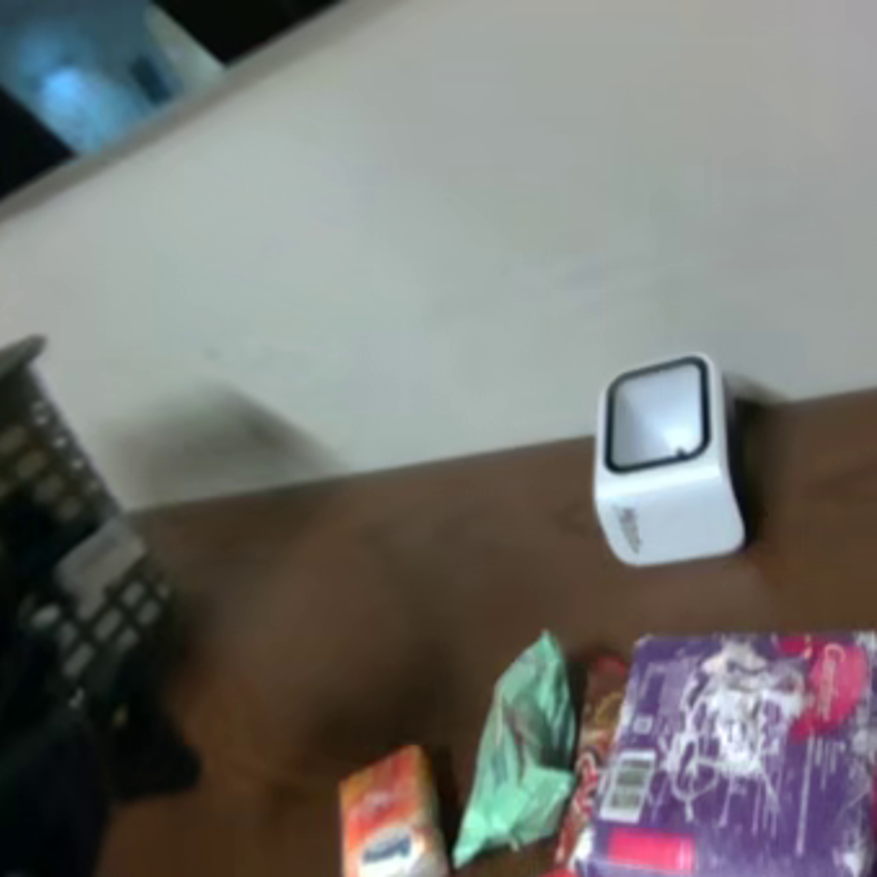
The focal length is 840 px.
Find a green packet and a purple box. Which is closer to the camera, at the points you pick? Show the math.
Green packet: pixel (523, 761), depth ≈ 41.6 cm
Purple box: pixel (748, 805), depth ≈ 32.5 cm
Comparison: 32.5 < 41.6
Closer to the camera: purple box
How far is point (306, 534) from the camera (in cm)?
81.1
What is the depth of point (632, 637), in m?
0.508
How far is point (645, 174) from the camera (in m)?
0.562
